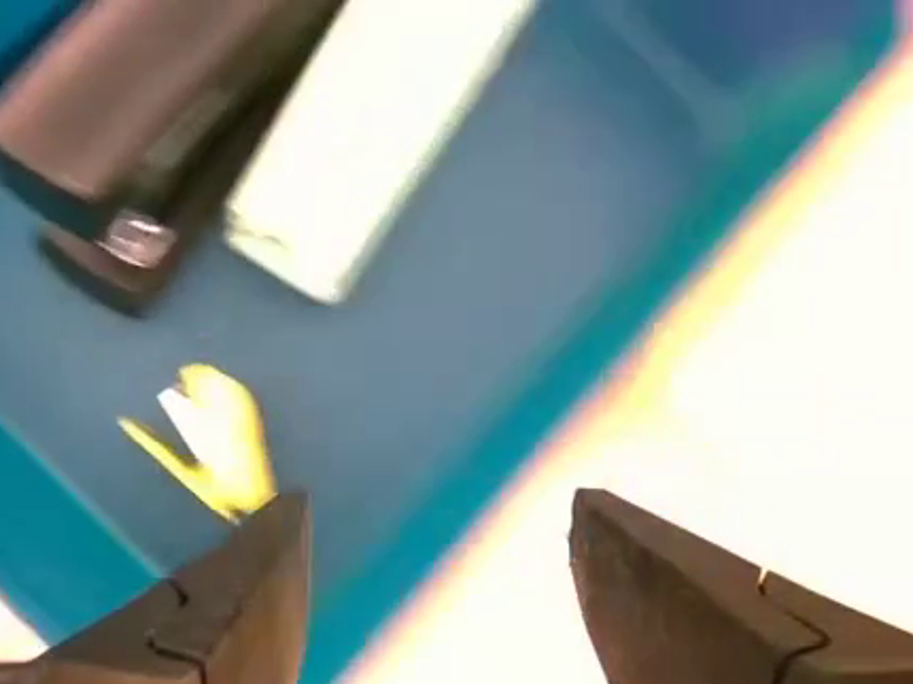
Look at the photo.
Prompt: If the camera were rotated 180 degrees about its viewing axis, would the yellow remover at 211,436 appear to the right of the gripper?
Response: yes

Prompt: Would lifting the yellow remover at 211,436 straight up in the picture leave it on the left side of the image?
Response: yes

